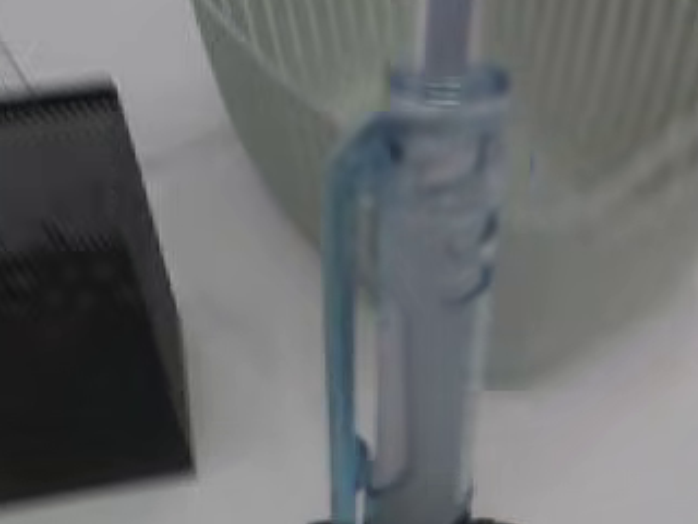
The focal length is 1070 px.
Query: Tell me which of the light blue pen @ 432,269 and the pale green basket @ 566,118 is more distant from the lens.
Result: the pale green basket
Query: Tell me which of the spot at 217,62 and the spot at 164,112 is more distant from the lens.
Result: the spot at 164,112
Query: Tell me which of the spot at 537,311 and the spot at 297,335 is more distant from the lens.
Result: the spot at 297,335
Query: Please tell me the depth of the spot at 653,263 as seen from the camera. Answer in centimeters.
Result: roughly 37.6 centimeters
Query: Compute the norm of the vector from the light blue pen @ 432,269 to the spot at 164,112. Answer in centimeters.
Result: roughly 42.5 centimeters
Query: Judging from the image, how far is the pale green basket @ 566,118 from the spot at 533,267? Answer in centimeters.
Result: roughly 16.3 centimeters
